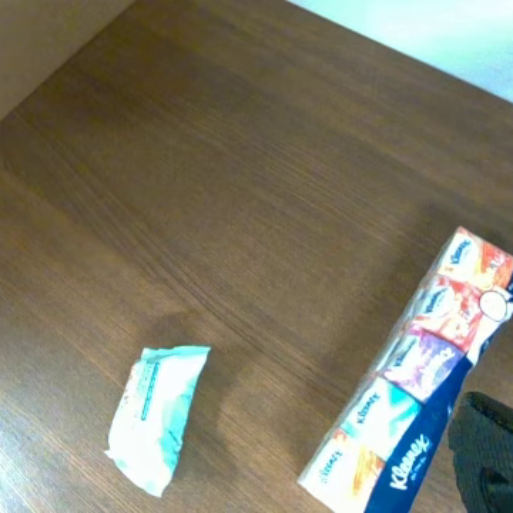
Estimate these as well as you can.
Not the length, the width: how wide is the small wipes packet seen at (x=158, y=418)?
Answer: about 6.1 cm
Measure longest side of the small wipes packet seen at (x=158, y=418).
Answer: about 11.3 cm
Find the real distance, not the image one, between the kleenex tissue multipack seen at (x=419, y=378) and the small wipes packet seen at (x=158, y=418).
Answer: about 21.4 cm
